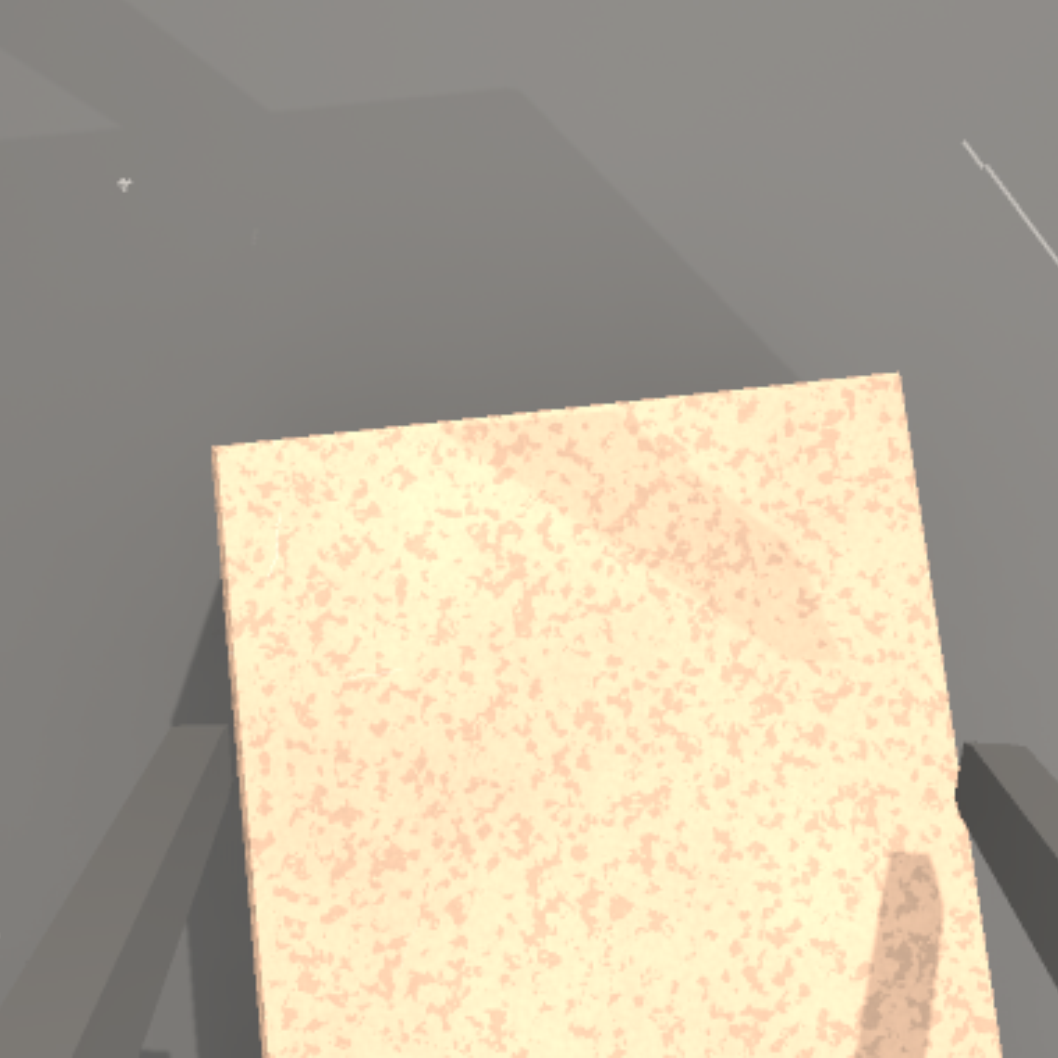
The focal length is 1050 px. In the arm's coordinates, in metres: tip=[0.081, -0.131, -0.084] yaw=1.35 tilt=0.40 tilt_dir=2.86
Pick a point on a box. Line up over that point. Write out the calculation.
Box: at (599, 736)
Spot straight below the gripper: (583, 741)
Gap right in the picture ≈ 0.002 m
Gap up in the picture ≈ 0.000 m
Picture right, in the arm's axes = (cos(yaw), sin(yaw)) = (cos(1.35), sin(1.35)) = (0.219, 0.976)
Picture up, in the arm's axes = (-sin(yaw), cos(yaw)) = (-0.976, 0.219)
Move = gap right × picture right + gap up × picture up = 0.002 × (0.219, 0.976) + 0.000 × (-0.976, 0.219) = (0.000, 0.002) m
New position = tip + move = (0.081, -0.131) + (0.000, 0.002) = (0.081, -0.129) m
Length of the move = √(0.000² + 0.002²) = 0.002 m
Lined up before moving (within 0.02 m)? 0.002 < 0.02, so yes
